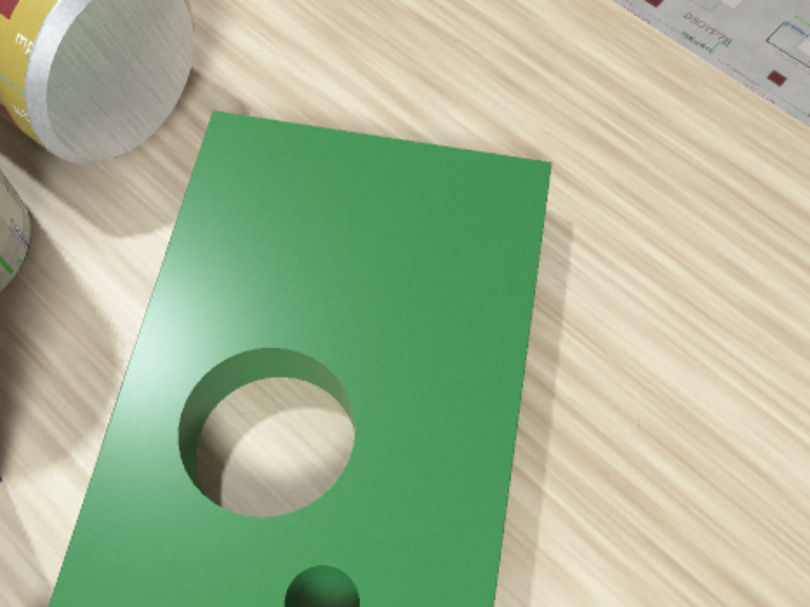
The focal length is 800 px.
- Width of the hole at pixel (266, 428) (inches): 2.1 inches
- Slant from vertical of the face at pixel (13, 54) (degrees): 42 deg
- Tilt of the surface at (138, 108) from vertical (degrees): 0 deg
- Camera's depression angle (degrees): 63 deg
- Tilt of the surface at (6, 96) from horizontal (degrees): 75 deg
